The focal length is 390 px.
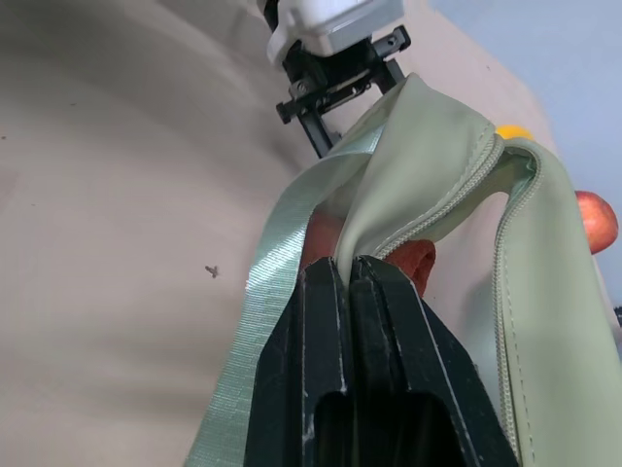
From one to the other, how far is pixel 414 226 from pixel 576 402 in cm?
5.5

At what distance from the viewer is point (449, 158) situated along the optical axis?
0.375 ft

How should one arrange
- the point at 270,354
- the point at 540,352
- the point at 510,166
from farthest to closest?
the point at 510,166, the point at 540,352, the point at 270,354

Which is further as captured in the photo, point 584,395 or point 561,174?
point 561,174

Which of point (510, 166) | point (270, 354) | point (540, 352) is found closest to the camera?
point (270, 354)

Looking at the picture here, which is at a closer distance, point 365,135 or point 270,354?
point 270,354

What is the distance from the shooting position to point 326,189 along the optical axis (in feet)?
0.444

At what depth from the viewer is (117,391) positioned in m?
0.167

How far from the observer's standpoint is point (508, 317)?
0.323 ft

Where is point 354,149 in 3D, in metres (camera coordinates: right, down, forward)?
(0.016, -0.028, 0.128)

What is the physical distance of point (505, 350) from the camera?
0.094m

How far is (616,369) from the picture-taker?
0.083 m

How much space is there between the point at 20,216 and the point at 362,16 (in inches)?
7.25

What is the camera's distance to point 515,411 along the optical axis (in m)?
0.085

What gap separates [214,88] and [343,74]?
0.330 feet

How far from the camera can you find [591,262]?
101 mm

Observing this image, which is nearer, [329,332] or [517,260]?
[329,332]

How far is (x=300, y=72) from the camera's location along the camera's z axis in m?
0.234

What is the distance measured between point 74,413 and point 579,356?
7.05 inches

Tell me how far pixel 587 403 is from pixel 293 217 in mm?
99

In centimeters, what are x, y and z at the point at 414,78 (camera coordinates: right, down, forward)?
(4.0, -5.6, 13.9)

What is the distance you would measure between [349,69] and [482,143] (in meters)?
0.135

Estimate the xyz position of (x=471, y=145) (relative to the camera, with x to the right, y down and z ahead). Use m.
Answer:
(0.051, -0.027, 0.118)
